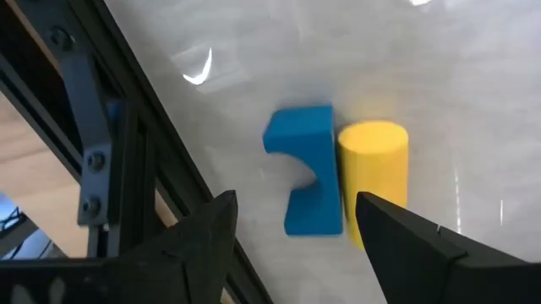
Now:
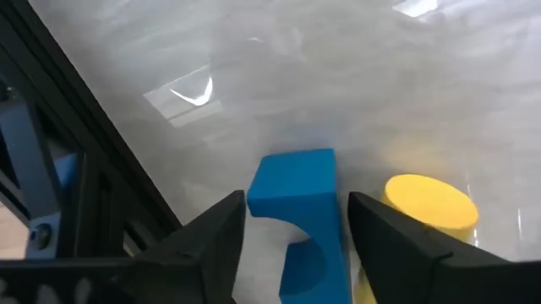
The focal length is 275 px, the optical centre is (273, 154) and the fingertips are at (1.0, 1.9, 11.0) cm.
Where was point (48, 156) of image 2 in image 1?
[102, 98]
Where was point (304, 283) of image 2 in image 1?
[304, 219]
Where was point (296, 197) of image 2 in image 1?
[301, 135]
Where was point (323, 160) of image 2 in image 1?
[322, 113]
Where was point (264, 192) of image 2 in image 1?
[277, 132]
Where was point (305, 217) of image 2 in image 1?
[309, 151]
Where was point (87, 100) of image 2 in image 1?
[130, 60]
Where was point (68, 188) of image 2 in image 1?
[115, 125]
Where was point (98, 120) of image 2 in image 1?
[138, 76]
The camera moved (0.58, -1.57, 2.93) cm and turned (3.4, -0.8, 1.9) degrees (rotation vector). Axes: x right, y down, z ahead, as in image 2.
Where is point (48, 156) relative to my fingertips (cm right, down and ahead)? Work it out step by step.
In image 1: (102, 98)
Lens distortion: small
With the camera's turn undone = (102, 98) rotated by (-3.4, 0.8, -1.9) degrees = (107, 121)
Disparity in x = 107 - 48 = 59 px
Pixels from centre = 107 - 273 = -166 px
Depth = (focal length * move right - pixels from centre * move ahead) / disparity = (275 * 0.58 - (-166) * 2.93) / 59 = (159.5 - (-486.38)) / 59 = 645.88 / 59 = 10.9 cm
Right of the camera = (x - centre x) * depth / focal length = (48 - 273) * 10.9 / 275 = -8.9 cm
Down from the camera = (y - centre y) * depth / focal length = (156 - 154) * 10.9 / 275 = 0.1 cm
Offset = (right, down, depth) - fingertips = (-8.9, 0.1, 10.9) - (1.0, 1.9, 11.0) = (-9.9, -1.8, -0.1) cm
Is that point where the fingertips would close? no
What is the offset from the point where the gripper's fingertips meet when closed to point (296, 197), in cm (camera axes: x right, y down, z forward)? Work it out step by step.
In image 1: (301, 135)
Lens distortion: small
With the camera's turn undone = (301, 135) rotated by (-3.4, 0.8, -1.9) degrees = (304, 150)
Disparity in y = 150 - 197 = -47 px
Pixels from centre = 150 - 154 = -4 px
Depth = (focal length * move down - pixels from centre * move ahead) / disparity = (275 * (-1.57) - (-4) * 2.93) / (-47) = (-431.75 - (-11.72)) / (-47) = -420.03 / (-47) = 8.9 cm
Right of the camera = (x - centre x) * depth / focal length = (296 - 273) * 8.9 / 275 = 0.7 cm
Down from the camera = (y - centre y) * depth / focal length = (197 - 154) * 8.9 / 275 = 1.4 cm
Offset = (right, down, depth) - fingertips = (0.7, 1.4, 8.9) - (1.0, 1.9, 11.0) = (-0.3, -0.5, -2.1) cm
Is that point where the fingertips would close? maybe
